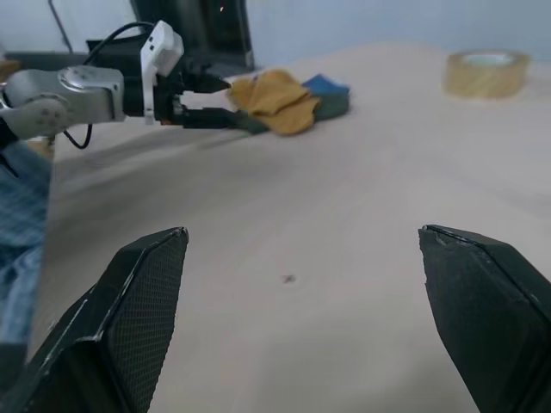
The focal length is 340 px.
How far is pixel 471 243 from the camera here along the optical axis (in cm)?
7.7

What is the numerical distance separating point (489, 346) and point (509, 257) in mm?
19

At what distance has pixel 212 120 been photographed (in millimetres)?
440

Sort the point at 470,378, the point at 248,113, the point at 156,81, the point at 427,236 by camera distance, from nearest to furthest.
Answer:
the point at 470,378
the point at 427,236
the point at 156,81
the point at 248,113

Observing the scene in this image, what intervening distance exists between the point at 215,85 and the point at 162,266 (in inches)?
15.40

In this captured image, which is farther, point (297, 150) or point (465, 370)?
point (297, 150)

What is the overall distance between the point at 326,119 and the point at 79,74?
0.30m

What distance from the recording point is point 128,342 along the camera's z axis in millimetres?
62

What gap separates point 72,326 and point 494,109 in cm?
52.4

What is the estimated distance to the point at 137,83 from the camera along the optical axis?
380mm

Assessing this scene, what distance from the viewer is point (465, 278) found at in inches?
2.95

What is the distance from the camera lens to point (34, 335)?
23.0 cm

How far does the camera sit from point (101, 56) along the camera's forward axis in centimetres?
39.7

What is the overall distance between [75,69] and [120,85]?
0.05 m

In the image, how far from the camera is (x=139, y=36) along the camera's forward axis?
411 millimetres

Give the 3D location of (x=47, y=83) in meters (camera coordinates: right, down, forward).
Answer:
(-0.228, -0.125, 0.339)

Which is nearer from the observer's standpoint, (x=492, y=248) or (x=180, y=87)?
(x=492, y=248)

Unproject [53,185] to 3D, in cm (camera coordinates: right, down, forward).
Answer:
(-26.7, -2.6, 41.1)

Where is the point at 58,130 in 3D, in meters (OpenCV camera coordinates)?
(-0.228, -0.082, 0.357)

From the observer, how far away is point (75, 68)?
1.190 feet

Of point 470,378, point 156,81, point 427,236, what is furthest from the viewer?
point 156,81

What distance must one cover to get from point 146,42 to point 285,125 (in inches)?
7.47
